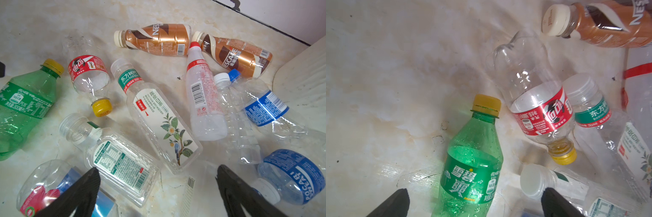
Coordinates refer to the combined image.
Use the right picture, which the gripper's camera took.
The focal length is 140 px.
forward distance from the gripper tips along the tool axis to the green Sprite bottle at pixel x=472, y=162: 4 centimetres
